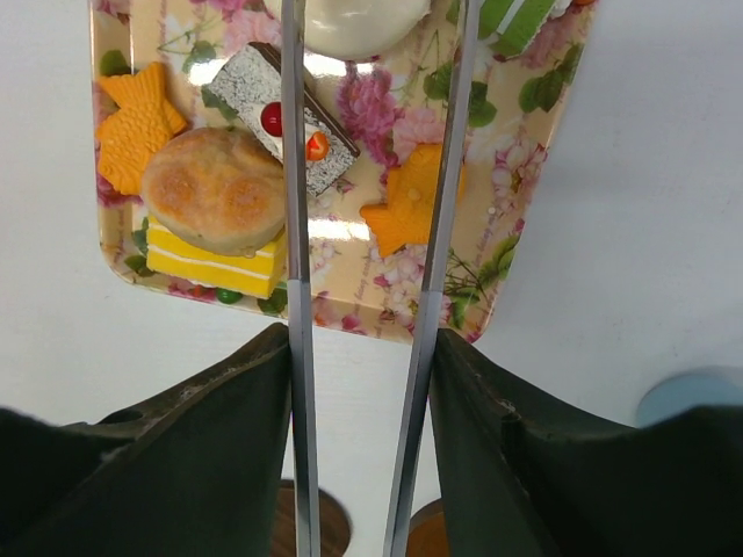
Which side of the orange fish biscuit @ (137, 122) needs a block so the orange star @ (401, 209) can't slide sideways into it, left or right, from the camera's view? Answer: Right
Suppose the orange fish biscuit @ (137, 122) is moved to where the light-blue cup @ (697, 395) now sits. Which way does it go in the image, left or right? Answer: Right
With columns numbered from the left edge, is the column shift that would bring the yellow cake @ (214, 266) to the centre negative or positive? Answer: Positive
If horizontal pixel positions are counted from the image's right edge, is the yellow cake @ (214, 266)'s value smaller or larger than the gripper's? Answer: Larger
If a robot mixed up left and right and fetched what it thought was the left one of the light-blue cup @ (697, 395) and the orange star @ (401, 209) in this image, which would it bring, the orange star @ (401, 209) or the light-blue cup @ (697, 395)? Answer: The light-blue cup
With pixel rows counted downward from the top edge, which has the smaller row number, the light-blue cup @ (697, 395) or the orange star @ (401, 209)? Answer: The orange star
